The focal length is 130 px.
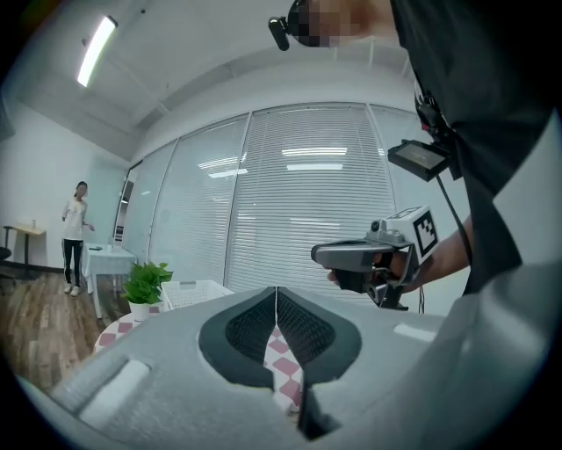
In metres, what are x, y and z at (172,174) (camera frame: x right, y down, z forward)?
(-1.212, -0.555, 1.247)

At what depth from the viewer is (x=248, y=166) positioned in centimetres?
97.9

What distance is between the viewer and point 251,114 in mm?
1099

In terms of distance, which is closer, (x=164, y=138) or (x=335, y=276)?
(x=335, y=276)

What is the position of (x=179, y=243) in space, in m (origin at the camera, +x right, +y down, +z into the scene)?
(-0.872, 0.183, 1.018)

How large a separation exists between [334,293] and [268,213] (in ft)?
2.103

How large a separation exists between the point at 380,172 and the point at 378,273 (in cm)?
88.4

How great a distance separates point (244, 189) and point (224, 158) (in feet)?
1.363

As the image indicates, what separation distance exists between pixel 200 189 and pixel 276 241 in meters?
0.826

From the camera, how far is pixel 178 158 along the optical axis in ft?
4.211

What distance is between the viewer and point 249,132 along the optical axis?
1.067 metres

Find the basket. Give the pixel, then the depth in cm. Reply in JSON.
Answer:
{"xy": [198, 293], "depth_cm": 54.8}

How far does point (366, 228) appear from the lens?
698 millimetres

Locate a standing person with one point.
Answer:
(75, 236)

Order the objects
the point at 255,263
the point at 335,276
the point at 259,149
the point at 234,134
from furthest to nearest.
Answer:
1. the point at 234,134
2. the point at 259,149
3. the point at 255,263
4. the point at 335,276

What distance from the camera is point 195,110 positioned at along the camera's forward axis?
4.860ft

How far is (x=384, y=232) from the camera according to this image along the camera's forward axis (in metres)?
0.169

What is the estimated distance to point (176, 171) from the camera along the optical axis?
4.045 feet

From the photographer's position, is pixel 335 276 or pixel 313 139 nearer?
pixel 335 276
